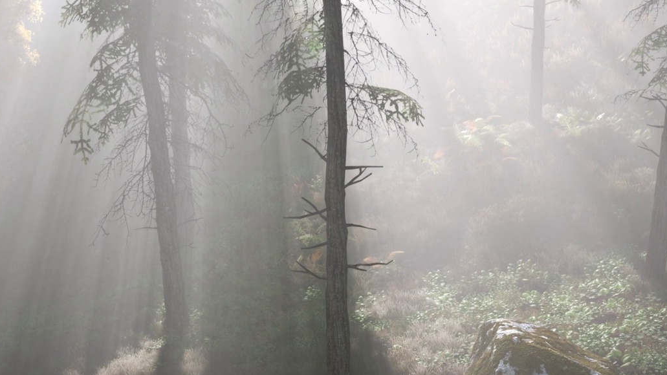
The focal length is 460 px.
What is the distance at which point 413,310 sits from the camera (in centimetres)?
1044

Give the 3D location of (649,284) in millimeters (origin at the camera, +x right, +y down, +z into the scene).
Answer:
(6681, 2046, 9301)

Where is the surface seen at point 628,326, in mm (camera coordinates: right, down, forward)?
(5473, 2586, 8173)

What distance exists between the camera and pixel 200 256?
1384 centimetres

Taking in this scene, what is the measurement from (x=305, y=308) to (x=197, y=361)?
253 cm

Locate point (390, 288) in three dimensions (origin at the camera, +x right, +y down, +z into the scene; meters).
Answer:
(1.46, 2.56, 11.64)

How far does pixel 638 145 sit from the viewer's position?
48.4ft

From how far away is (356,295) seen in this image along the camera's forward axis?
1127 centimetres

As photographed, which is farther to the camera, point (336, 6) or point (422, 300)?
point (422, 300)

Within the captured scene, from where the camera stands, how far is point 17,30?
66.0ft

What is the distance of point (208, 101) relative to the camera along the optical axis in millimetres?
20413

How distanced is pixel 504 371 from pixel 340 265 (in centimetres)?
286

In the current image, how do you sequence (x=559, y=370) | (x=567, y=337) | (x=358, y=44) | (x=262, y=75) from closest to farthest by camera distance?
(x=559, y=370)
(x=567, y=337)
(x=262, y=75)
(x=358, y=44)

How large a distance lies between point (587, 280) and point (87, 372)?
1122 cm

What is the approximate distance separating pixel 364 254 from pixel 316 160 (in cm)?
487

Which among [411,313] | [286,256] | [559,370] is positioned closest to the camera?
[559,370]

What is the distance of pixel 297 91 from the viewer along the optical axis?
7163mm

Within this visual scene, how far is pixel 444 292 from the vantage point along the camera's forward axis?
1112 centimetres

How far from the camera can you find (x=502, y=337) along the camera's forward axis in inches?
279

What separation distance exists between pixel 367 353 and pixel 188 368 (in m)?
3.61

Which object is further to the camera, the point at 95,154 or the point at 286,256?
the point at 95,154

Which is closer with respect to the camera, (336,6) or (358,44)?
(336,6)

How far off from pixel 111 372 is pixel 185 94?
686 cm
